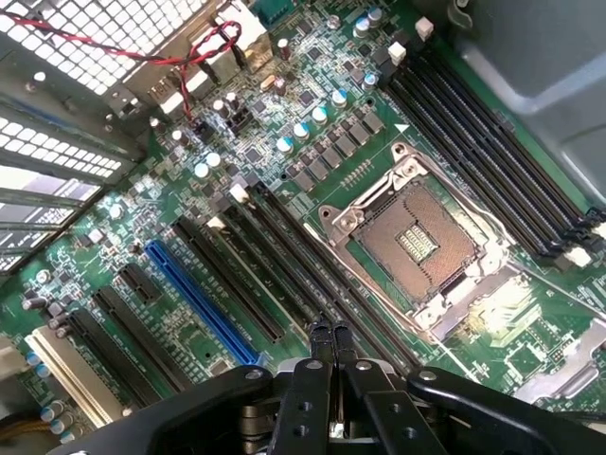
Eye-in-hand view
If I'm looking through this camera, how far away is the spot at <102, 136> (cm)? Format: JSON -> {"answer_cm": 18.5}
how far the spot at <428, 205> from the spot at <102, 136>
Report lengths in cm. Format: JSON -> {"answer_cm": 17.8}
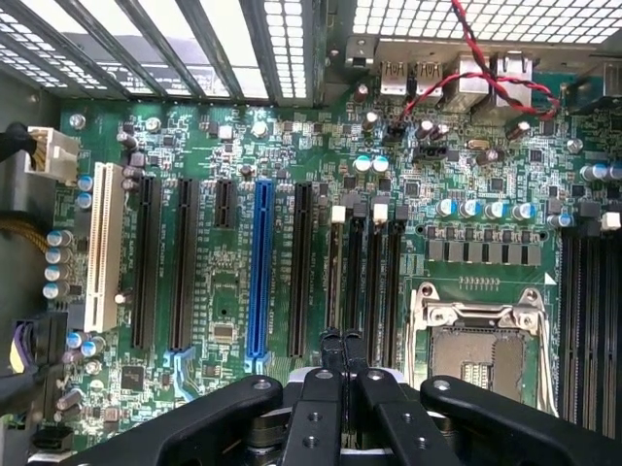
If I'm looking through this camera, how far away is the spot at <65, 407> (cm)? Format: JSON -> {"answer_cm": 19.3}
how far the spot at <349, 118> from the spot at <18, 332>
Report lengths in cm. Format: JSON -> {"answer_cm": 19.4}
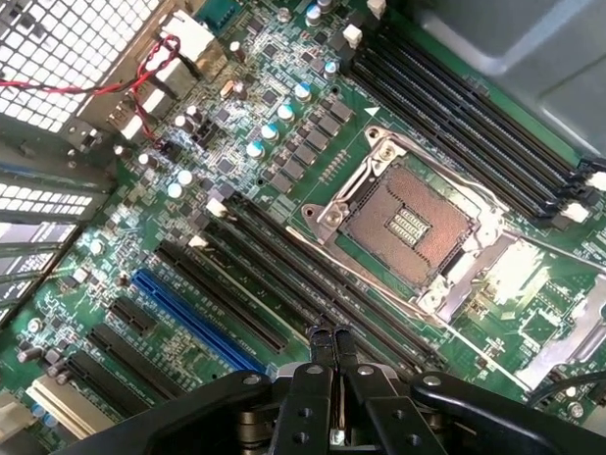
If I'm looking through this camera, how far away is the spot at <176, 333> (cm)? Format: JSON -> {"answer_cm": 22.0}
how far the spot at <26, 61> from the spot at <224, 278>
Report lengths in cm. Format: JSON -> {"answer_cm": 13.1}
